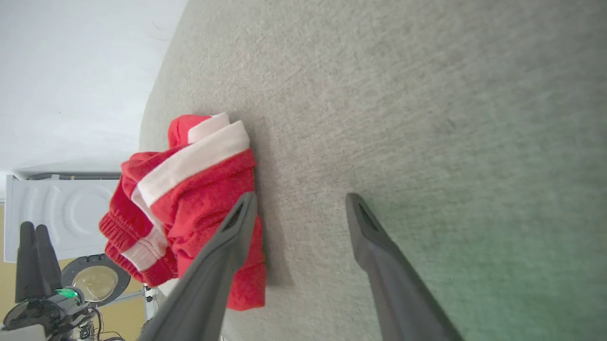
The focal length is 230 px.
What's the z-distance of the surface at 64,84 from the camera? 631 millimetres
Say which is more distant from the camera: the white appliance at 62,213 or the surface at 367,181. the white appliance at 62,213
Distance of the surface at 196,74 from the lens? 227 millimetres
